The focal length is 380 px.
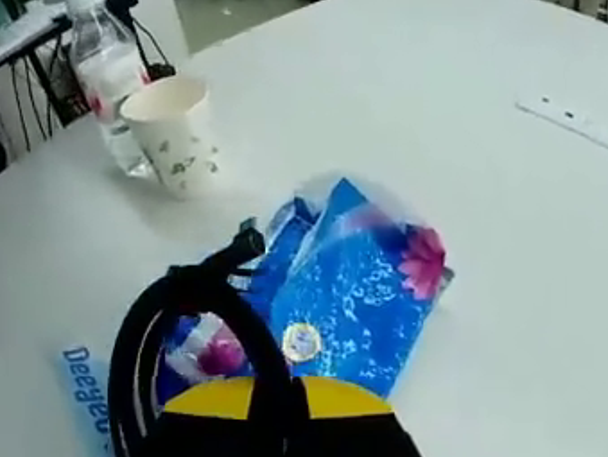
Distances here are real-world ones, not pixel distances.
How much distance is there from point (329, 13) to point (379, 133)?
1.306 ft

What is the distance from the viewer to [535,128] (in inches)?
12.45

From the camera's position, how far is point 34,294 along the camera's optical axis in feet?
0.791

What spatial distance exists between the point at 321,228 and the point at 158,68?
0.378 metres

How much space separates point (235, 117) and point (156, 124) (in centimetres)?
15.3

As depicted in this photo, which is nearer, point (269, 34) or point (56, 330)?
point (56, 330)

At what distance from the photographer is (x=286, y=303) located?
187 mm

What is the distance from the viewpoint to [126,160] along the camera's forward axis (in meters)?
0.311

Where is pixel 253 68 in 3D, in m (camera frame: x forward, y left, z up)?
(0.458, 0.063, 0.207)

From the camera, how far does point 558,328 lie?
0.186 metres

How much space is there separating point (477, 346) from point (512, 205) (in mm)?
121

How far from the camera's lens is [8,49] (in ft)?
1.030

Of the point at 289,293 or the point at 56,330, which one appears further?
the point at 56,330

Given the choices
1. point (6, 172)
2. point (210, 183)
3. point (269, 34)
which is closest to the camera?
point (210, 183)

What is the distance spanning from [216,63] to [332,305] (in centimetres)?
42.7

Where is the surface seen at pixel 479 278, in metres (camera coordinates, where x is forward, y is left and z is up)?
(0.219, -0.111, -0.033)

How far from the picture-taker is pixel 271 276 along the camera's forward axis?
0.672ft

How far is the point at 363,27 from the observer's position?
1.726 feet

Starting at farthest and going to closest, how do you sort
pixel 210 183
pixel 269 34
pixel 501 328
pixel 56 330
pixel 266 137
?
pixel 269 34, pixel 266 137, pixel 210 183, pixel 56 330, pixel 501 328

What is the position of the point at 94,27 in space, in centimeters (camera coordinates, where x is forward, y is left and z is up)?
(22.7, 15.9, 15.3)

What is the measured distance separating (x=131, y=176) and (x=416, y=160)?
0.842ft

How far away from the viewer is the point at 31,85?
1.234m
